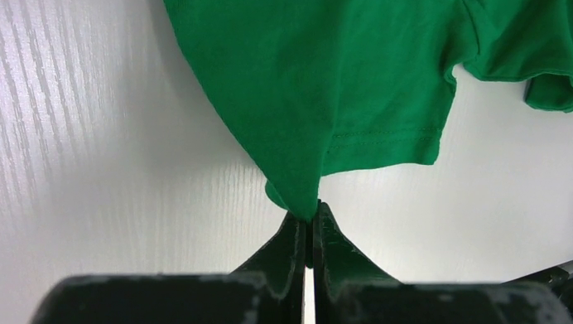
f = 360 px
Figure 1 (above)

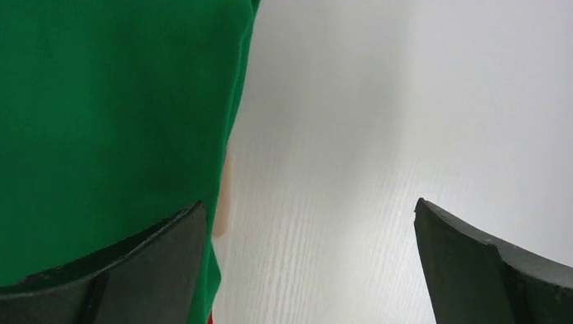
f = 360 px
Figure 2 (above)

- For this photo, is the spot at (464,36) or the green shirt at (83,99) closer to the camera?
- The green shirt at (83,99)
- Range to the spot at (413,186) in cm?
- 25.1 centimeters
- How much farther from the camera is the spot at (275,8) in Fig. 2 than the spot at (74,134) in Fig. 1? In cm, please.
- 6.4 centimeters
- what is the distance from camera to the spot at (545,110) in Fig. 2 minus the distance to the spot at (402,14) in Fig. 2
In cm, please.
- 4.0 centimeters
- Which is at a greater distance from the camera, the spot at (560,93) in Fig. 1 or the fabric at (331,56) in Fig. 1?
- The spot at (560,93) in Fig. 1
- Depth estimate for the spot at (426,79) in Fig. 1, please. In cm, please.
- 19.3 centimeters
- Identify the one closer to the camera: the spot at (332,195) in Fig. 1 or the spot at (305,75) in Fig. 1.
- The spot at (305,75) in Fig. 1
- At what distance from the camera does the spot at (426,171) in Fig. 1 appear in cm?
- 22.9 centimeters
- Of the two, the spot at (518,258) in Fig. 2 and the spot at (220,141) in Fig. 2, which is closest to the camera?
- The spot at (518,258) in Fig. 2
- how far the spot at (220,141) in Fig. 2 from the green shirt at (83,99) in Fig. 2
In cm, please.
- 7.0 centimeters
